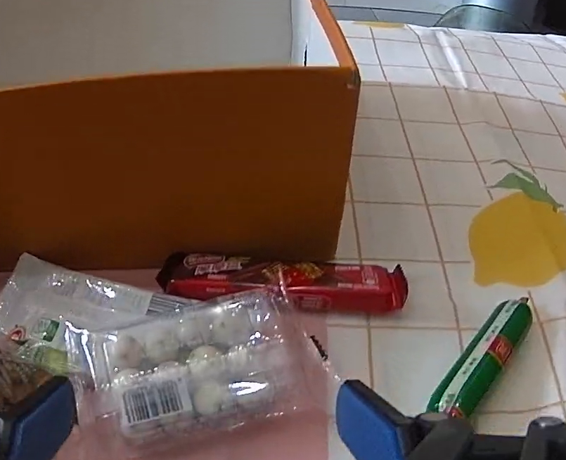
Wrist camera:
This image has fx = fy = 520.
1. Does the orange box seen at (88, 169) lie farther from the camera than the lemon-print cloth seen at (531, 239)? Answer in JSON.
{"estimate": false}
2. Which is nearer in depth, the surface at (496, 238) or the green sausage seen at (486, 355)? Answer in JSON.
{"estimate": "green sausage seen at (486, 355)"}
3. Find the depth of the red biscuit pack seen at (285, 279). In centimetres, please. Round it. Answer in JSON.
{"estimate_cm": 26}
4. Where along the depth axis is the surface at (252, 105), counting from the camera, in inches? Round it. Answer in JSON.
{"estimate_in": 9}
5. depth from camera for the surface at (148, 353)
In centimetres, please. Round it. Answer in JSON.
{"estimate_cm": 22}
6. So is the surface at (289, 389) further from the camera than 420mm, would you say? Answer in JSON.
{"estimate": false}
